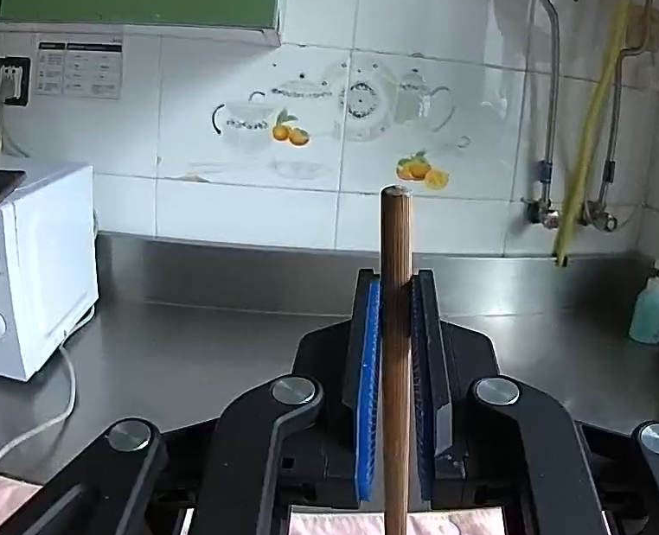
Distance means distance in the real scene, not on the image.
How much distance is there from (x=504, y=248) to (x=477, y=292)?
0.334 ft

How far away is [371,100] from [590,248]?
550mm

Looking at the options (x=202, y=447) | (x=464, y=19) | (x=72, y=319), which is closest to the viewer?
(x=202, y=447)

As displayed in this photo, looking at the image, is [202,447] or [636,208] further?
[636,208]

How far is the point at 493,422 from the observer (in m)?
0.079

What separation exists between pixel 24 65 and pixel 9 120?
10.8 cm

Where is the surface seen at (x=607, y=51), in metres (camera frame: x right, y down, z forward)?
(0.509, -0.381, 0.821)

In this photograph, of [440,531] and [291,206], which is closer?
[440,531]

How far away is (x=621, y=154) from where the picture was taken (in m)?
0.947

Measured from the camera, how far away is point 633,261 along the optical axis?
1.010 metres

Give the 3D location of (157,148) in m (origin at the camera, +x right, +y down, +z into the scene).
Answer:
(-0.309, -0.199, 0.899)

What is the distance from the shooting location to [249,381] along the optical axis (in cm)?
75.8

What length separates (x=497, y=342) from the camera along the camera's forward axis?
2.992 feet

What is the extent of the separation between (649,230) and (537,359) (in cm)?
41.4

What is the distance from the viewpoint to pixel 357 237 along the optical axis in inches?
38.59

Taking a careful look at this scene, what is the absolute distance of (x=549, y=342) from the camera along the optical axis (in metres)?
0.915

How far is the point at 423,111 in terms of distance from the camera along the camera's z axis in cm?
91.1

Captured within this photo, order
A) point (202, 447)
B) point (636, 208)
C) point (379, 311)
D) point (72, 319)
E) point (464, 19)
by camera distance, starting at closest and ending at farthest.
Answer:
point (202, 447) < point (379, 311) < point (72, 319) < point (464, 19) < point (636, 208)

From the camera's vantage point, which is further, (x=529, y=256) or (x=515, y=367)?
(x=529, y=256)

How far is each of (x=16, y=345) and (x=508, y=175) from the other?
876 millimetres

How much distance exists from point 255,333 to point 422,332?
821mm

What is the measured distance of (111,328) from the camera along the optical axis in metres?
0.851

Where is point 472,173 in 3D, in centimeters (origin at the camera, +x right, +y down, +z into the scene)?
(26.6, -17.2, 95.6)
